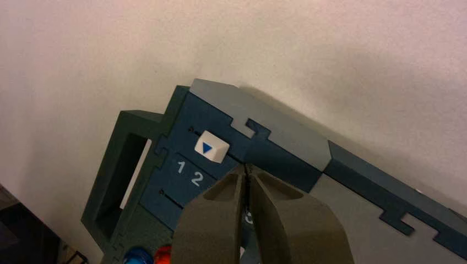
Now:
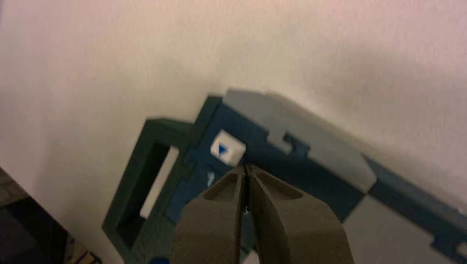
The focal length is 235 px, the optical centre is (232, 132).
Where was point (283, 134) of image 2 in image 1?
[246, 119]
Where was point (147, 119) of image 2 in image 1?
[121, 110]
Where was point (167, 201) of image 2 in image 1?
[141, 190]
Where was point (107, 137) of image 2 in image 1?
[89, 134]
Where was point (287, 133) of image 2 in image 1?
[249, 118]
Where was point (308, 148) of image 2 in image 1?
[269, 131]
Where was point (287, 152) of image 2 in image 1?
[249, 135]
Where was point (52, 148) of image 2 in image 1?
[34, 147]
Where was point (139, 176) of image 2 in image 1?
[114, 167]
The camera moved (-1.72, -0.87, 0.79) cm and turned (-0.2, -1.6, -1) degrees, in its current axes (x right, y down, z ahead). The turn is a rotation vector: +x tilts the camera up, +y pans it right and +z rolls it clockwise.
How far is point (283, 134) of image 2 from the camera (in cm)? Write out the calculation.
Same point in image 1: (246, 119)
Lens distortion: small
Corrected for the turn = (246, 119) rotated by (0.2, 1.6, 1) degrees = (253, 118)
Disparity in x = 253 - 283 = -30 px
Pixels from centre = 253 - 232 = 21 px
Depth = (focal length * move right - pixels from centre * move ahead) / disparity = (235 * (-1.72) - 21 * 0.79) / (-30) = (-404.2 - 16.59) / (-30) = -420.79 / (-30) = 14.0 cm
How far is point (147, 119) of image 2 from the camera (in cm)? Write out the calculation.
Same point in image 1: (121, 110)
Lens distortion: small
Corrected for the turn = (121, 110) rotated by (0.2, 1.6, 1) degrees = (129, 108)
Disparity in x = 129 - 147 = -18 px
Pixels from centre = 129 - 232 = -103 px
Depth = (focal length * move right - pixels from centre * move ahead) / disparity = (235 * (-1.72) - (-103) * 0.79) / (-18) = (-404.2 - (-81.37)) / (-18) = -322.83 / (-18) = 17.9 cm
